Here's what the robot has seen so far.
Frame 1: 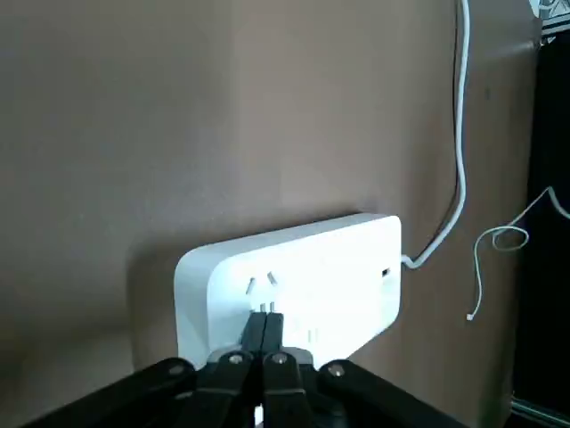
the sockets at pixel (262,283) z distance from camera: 0.164 metres
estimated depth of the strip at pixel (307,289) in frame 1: 0.189 metres
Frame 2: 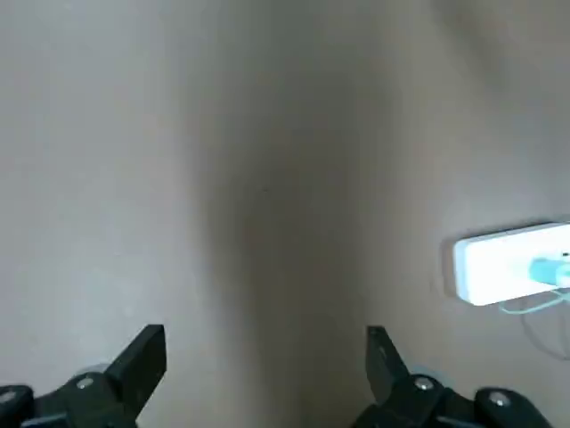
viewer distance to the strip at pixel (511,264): 0.463 metres
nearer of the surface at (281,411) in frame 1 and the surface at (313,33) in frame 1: The surface at (281,411) in frame 1
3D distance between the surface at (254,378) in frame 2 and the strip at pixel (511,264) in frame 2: 0.373 metres
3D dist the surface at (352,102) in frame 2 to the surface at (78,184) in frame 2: 0.338 metres
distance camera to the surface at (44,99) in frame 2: 0.372 metres
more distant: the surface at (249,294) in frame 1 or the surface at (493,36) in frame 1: The surface at (493,36) in frame 1
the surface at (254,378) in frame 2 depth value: 0.431 metres
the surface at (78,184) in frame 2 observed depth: 0.382 metres
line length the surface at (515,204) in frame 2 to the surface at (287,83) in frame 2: 0.363 metres
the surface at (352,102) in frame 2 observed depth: 0.436 metres
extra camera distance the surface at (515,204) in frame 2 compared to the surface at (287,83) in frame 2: 0.071 metres
